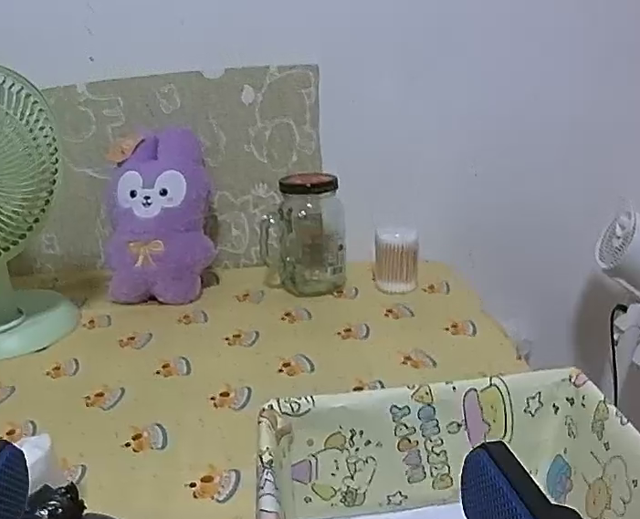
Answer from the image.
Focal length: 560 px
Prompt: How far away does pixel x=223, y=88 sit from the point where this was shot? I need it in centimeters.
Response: 71.3 centimeters

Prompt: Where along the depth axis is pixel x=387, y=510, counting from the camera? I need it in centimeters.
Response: 31.5 centimeters

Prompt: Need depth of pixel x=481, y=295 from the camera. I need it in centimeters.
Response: 84.8 centimeters

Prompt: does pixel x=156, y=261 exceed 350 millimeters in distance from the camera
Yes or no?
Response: Yes

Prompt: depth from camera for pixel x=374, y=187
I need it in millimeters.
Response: 779 millimeters

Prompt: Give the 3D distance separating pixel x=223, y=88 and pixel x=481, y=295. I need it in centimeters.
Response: 48.7 centimeters

